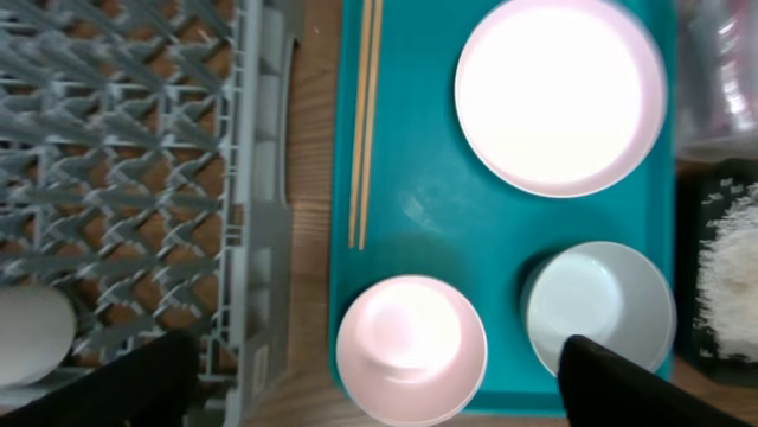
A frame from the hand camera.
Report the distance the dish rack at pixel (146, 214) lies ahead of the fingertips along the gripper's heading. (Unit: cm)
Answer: 23.5 centimeters
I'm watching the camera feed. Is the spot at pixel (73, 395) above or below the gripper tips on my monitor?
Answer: below
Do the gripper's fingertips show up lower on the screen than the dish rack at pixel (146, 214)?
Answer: yes
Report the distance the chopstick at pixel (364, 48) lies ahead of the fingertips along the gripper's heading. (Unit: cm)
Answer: 31.9 centimeters
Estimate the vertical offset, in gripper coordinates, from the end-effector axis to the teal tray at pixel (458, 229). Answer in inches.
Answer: 3.8 inches down
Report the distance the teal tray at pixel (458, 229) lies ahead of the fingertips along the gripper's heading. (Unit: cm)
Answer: 24.2 centimeters
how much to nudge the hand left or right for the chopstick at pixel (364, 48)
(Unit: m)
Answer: 0.015 meters to the left
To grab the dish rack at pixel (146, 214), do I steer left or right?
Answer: left
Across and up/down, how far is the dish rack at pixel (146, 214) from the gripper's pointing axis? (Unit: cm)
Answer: 20.9 centimeters to the left and 7.8 centimeters down
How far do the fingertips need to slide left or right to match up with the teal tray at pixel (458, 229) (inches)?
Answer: 2.9 inches to the right
